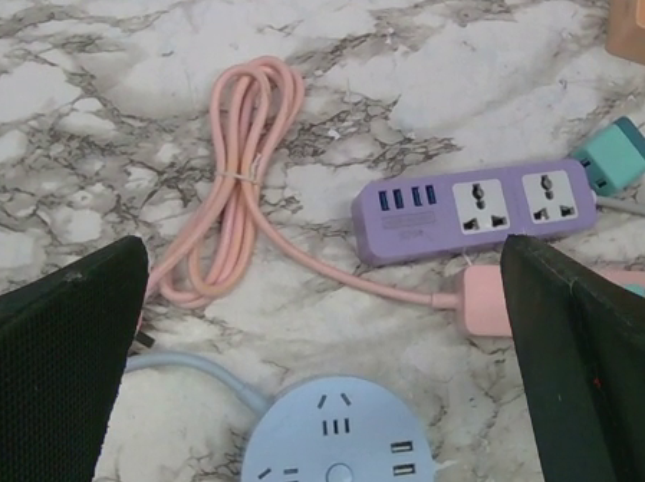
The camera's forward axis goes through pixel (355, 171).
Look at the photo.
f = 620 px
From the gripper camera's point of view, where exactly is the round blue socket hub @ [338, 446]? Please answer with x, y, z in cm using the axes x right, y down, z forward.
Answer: (-0.9, 15.4, 34.6)
